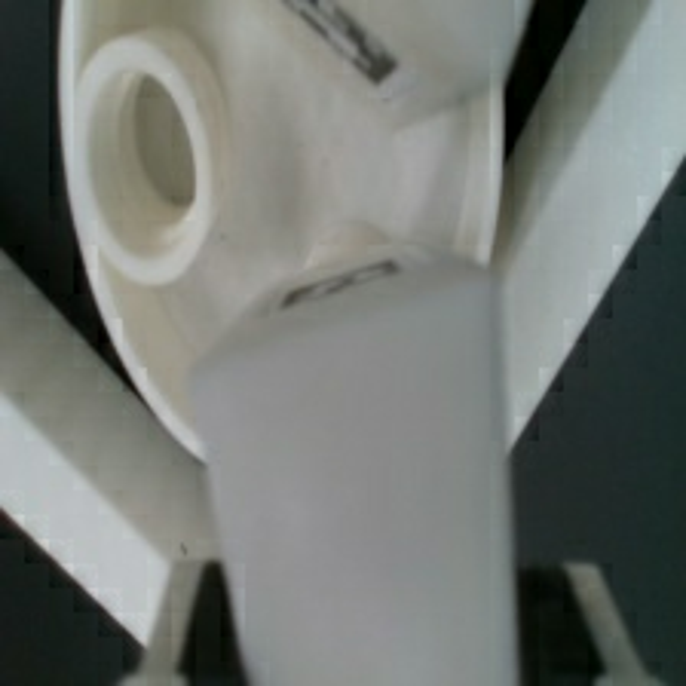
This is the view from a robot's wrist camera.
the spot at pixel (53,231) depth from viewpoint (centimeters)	15
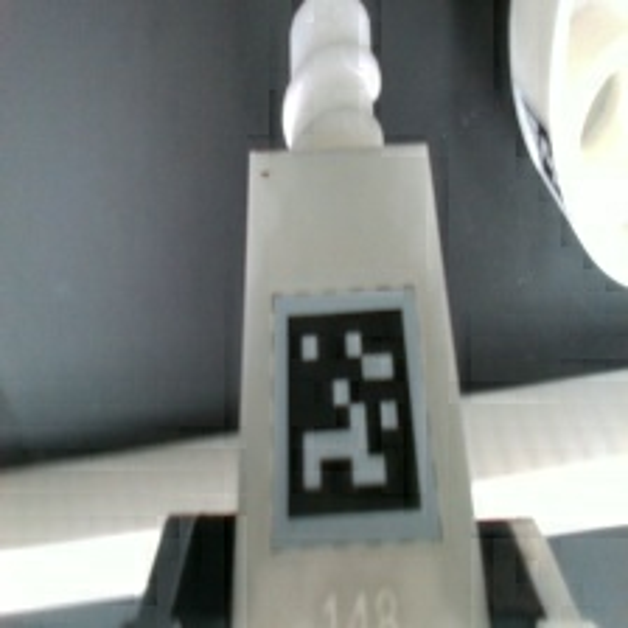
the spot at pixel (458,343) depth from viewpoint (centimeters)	19
